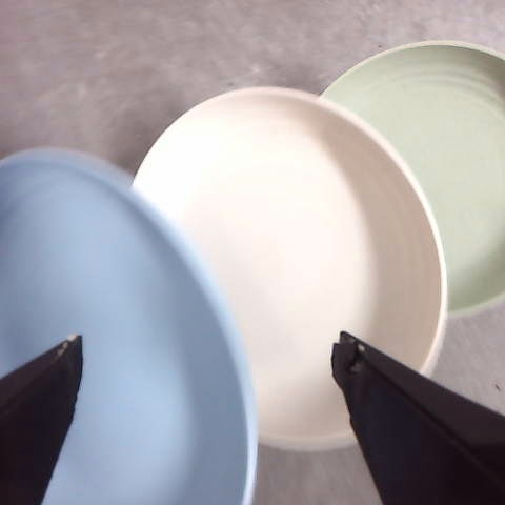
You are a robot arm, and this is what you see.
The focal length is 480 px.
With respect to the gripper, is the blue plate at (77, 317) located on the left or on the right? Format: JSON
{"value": "left"}
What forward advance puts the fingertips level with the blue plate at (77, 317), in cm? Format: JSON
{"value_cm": 9.4}
